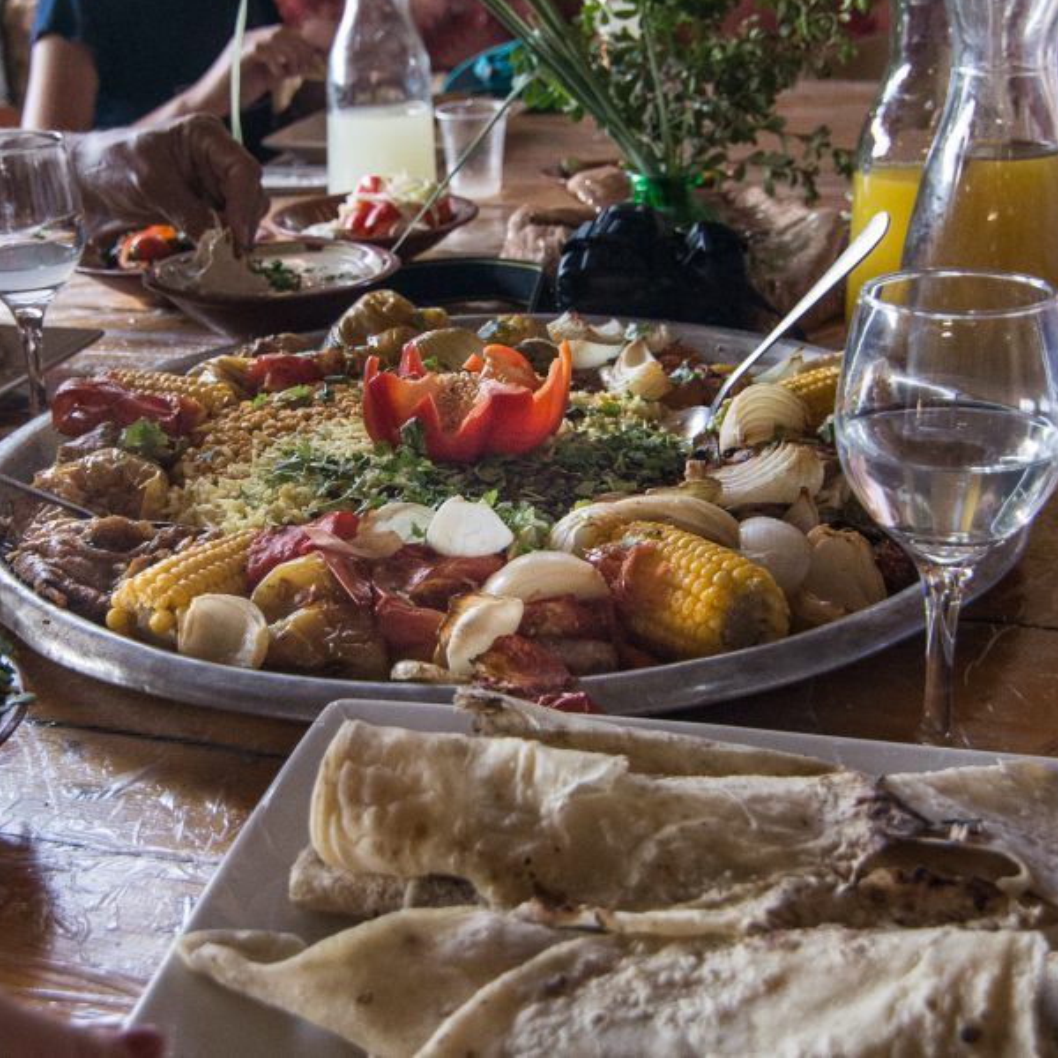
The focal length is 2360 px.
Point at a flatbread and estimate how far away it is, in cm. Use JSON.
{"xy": [581, 824], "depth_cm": 76.0}
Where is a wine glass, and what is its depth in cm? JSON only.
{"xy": [953, 431], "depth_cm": 84.9}
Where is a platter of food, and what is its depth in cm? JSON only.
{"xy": [434, 575], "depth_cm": 105.6}
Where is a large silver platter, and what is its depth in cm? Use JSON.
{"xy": [318, 693], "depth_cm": 94.2}
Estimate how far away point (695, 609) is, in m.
0.988
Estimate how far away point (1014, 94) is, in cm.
120.0
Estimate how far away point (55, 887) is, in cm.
88.8
